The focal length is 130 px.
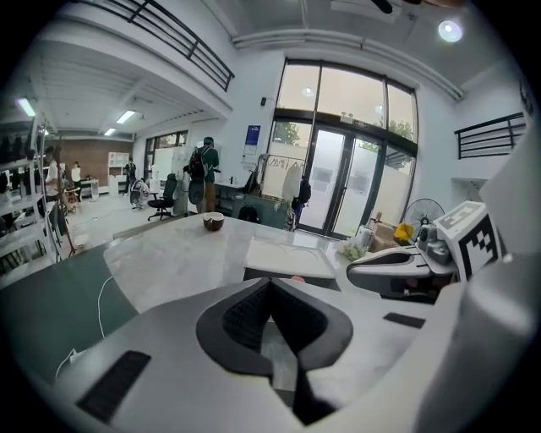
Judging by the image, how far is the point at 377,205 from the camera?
240.3cm

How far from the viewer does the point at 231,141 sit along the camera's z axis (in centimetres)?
268.7

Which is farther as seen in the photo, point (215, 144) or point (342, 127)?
point (215, 144)

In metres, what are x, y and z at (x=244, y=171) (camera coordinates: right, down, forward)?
(-0.542, -1.004, 2.753)

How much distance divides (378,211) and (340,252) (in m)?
2.831

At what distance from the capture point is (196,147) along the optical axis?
2529mm

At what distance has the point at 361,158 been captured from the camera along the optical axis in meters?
2.295

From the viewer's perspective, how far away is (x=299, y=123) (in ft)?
8.127

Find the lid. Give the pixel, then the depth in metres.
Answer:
(288, 257), 0.344 metres

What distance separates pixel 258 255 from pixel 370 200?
3.159m

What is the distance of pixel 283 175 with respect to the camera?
9.061ft

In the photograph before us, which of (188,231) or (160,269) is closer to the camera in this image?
(160,269)

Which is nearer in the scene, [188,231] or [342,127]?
[188,231]

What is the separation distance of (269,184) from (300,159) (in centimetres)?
89.8

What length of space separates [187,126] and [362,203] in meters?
5.083

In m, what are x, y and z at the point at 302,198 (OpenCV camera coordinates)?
(0.652, -0.348, 2.452)

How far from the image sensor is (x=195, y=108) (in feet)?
8.006

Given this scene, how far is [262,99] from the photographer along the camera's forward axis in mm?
2252
